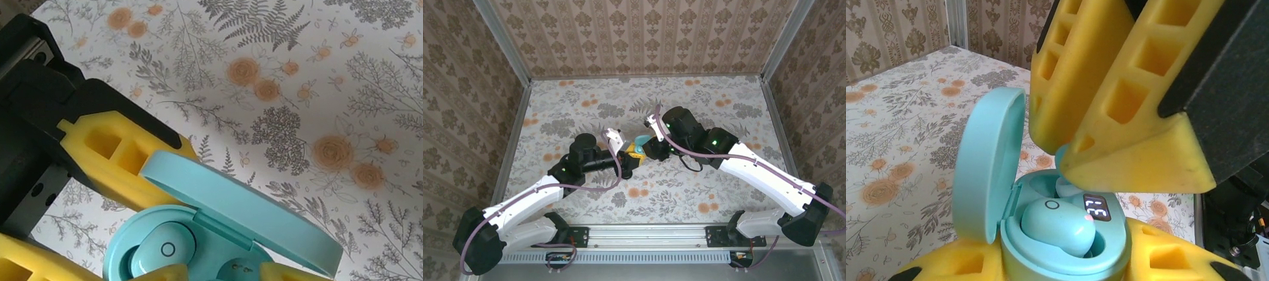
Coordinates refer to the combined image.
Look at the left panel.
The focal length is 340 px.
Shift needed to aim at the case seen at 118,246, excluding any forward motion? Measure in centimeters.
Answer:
3.2 cm left / 0.2 cm up
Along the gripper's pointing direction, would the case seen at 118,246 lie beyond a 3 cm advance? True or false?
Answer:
false
